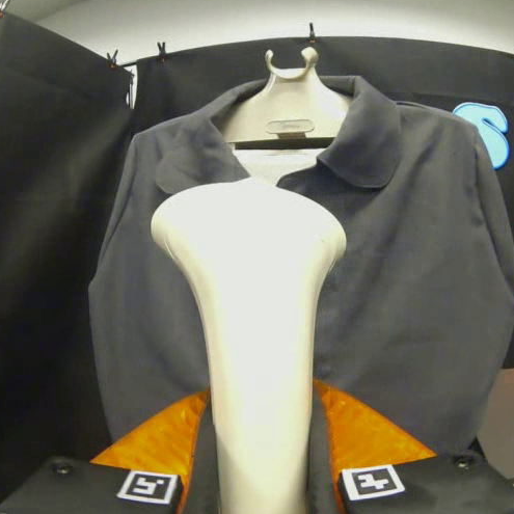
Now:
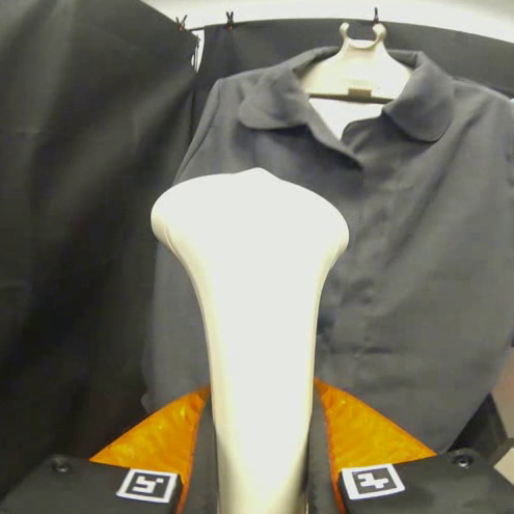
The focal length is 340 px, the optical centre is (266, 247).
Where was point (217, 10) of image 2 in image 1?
[148, 42]
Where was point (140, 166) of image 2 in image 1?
[81, 224]
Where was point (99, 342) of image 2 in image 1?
[69, 406]
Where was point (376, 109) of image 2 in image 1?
[311, 157]
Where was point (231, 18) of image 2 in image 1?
[162, 49]
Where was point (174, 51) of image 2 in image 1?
[107, 91]
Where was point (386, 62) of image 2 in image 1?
[320, 93]
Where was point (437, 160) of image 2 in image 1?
[388, 208]
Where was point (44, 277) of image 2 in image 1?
[0, 350]
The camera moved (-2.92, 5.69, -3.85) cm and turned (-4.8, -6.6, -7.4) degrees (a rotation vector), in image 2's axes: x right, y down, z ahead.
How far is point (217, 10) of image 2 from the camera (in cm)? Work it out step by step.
Match in image 1: (148, 42)
Lens distortion: too large to triangulate
Depth by eye ≈ 121.9 cm
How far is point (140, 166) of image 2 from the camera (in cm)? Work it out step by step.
Match in image 1: (81, 224)
Lens distortion: too large to triangulate
Depth by eye ≈ 98.4 cm
